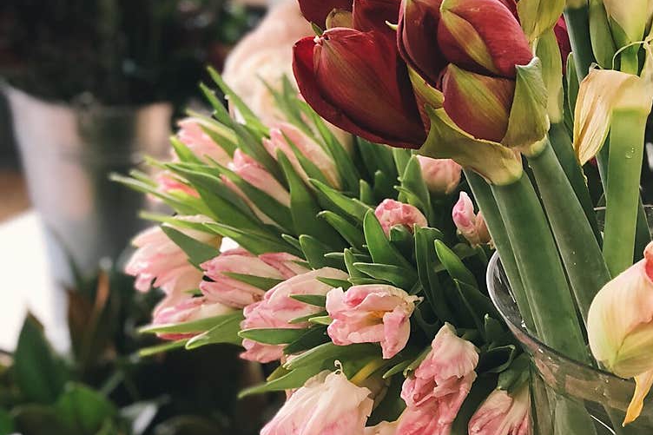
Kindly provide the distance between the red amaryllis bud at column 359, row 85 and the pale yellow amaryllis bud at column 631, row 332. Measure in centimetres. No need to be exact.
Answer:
21 cm.
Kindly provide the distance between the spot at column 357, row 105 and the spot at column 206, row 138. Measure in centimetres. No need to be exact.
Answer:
46 cm.
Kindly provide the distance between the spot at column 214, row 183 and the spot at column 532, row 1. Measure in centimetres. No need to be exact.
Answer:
42 cm.
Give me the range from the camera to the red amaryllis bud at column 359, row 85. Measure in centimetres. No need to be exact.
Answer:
103 cm.
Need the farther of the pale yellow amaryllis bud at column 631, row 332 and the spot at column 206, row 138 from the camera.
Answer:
The spot at column 206, row 138.
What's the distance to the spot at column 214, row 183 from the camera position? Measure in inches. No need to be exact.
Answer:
55 in.
